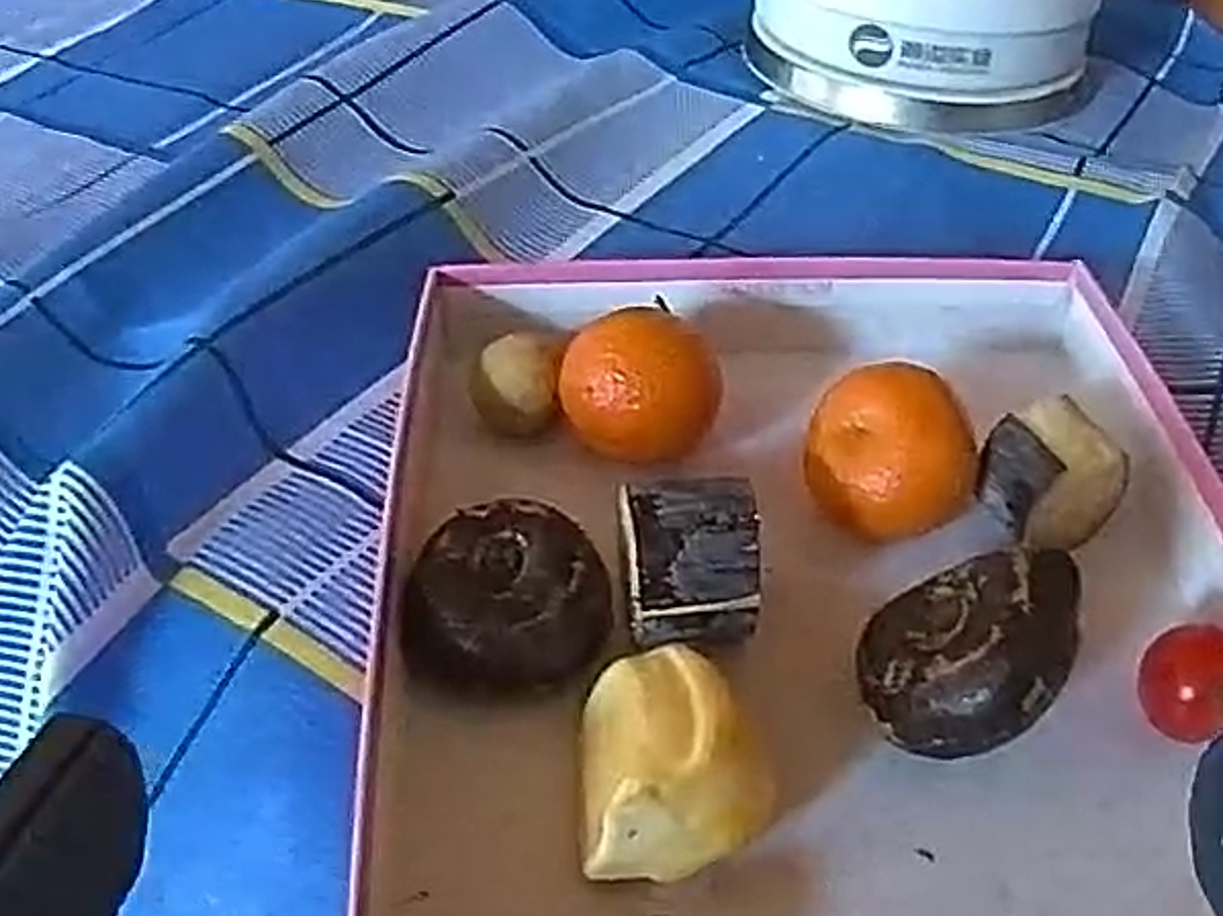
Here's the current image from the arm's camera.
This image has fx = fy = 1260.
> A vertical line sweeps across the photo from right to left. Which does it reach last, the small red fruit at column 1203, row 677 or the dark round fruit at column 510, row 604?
the dark round fruit
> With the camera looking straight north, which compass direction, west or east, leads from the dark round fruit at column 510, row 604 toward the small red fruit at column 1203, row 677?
east
